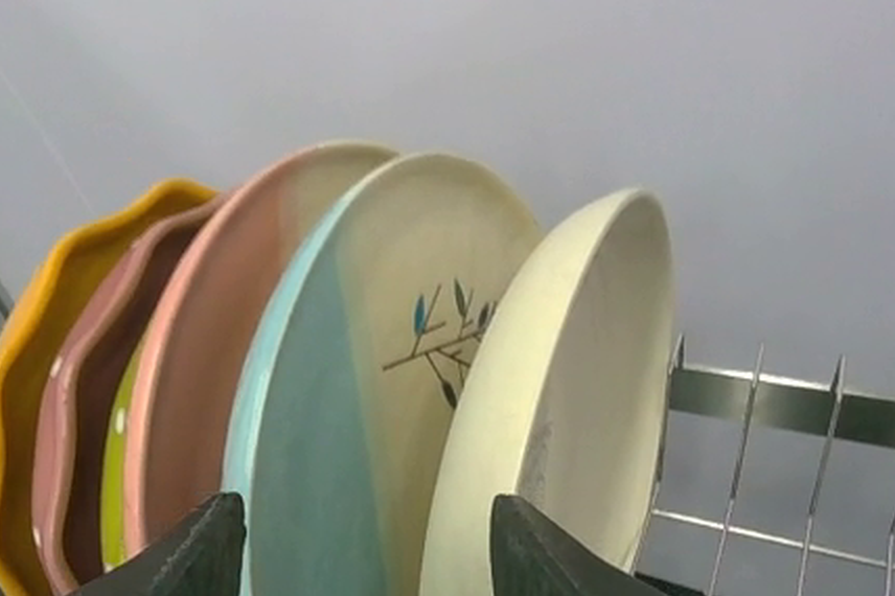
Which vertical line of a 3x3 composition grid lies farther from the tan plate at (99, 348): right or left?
Right.

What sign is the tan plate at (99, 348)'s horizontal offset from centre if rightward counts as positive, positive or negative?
Negative.

